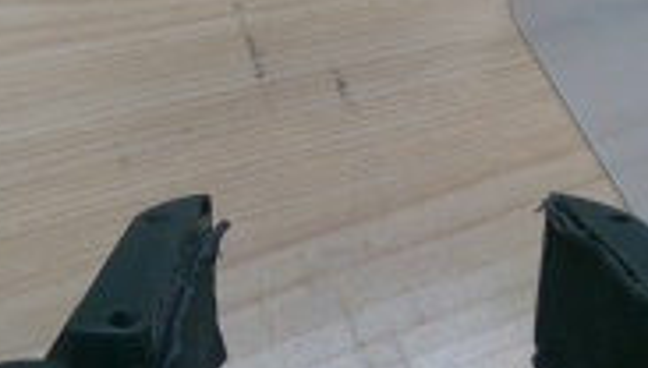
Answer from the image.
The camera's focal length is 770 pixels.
The depth of the spot at (x=306, y=189) is 0.201 metres.
Of the two, the spot at (x=58, y=23) and the spot at (x=1, y=345), the farther is the spot at (x=58, y=23).
The depth of the spot at (x=380, y=83) is 0.219 metres.
Measured from the camera, the spot at (x=295, y=189) is 0.201 metres away.
